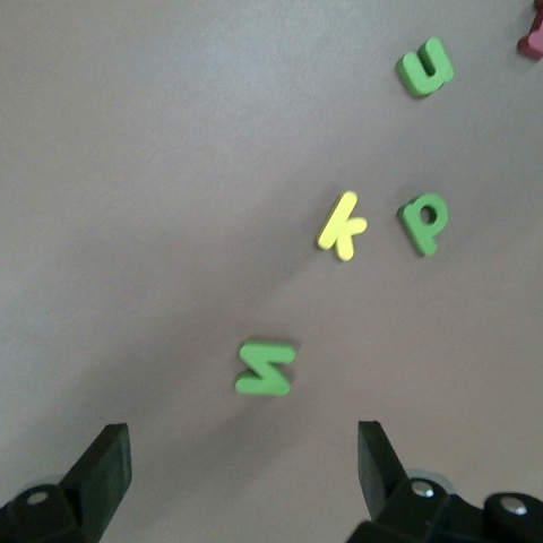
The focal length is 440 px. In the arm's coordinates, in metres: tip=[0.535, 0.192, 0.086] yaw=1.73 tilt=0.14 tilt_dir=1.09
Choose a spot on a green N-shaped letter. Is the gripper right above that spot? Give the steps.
Green N-shaped letter: pixel (266, 369)
Where the gripper would land: (235, 345)
Gap right in the picture ~ 0.016 m
Gap up in the picture ~ -0.012 m
Picture right, in the arm's axes = (cos(yaw), sin(yaw)) = (cos(1.73), sin(1.73)) = (-0.159, 0.987)
Picture up, in the arm's axes = (-sin(yaw), cos(yaw)) = (-0.987, -0.159)
Move = gap right * picture right + gap up * picture up = 0.016 * (-0.159, 0.987) + (-0.012) * (-0.987, -0.159) = (0.009, 0.018) m
Goal = tip + move = (0.535, 0.192) + (0.009, 0.018) = (0.544, 0.210) m
Length of the move = sqrt(0.009**2 + 0.018**2) = 0.02012 m
Lined up (within 0.02 m)? 0.02012 >= 0.02, so no
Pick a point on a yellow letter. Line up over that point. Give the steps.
Yellow letter: pixel (339, 225)
Where the gripper would land: (235, 345)
Gap right in the picture ~ 0.058 m
Gap up in the picture ~ 0.070 m
Picture right, in the arm's axes = (cos(yaw), sin(yaw)) = (cos(1.73), sin(1.73)) = (-0.159, 0.987)
Picture up, in the arm's axes = (-sin(yaw), cos(yaw)) = (-0.987, -0.159)
Move = gap right * picture right + gap up * picture up = 0.058 * (-0.159, 0.987) + 0.070 * (-0.987, -0.159) = (-0.078, 0.046) m
Goal = tip + move = (0.535, 0.192) + (-0.078, 0.046) = (0.457, 0.238) m
Length of the move = sqrt((-0.078)**2 + 0.046**2) = 0.091 m
Lined up to begin with (within 0.02 m)? 0.091 >= 0.02, so no
